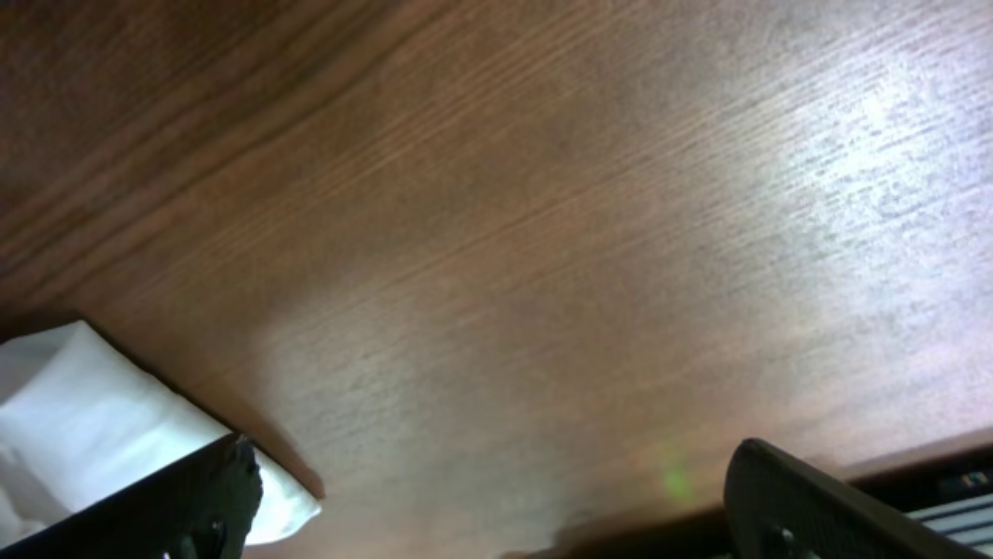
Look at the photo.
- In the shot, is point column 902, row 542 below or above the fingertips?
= below
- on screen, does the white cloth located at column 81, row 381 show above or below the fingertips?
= above
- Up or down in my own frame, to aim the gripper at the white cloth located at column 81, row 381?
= down
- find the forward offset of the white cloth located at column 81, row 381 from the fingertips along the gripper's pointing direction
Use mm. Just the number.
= 119
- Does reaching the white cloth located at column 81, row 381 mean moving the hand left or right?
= left
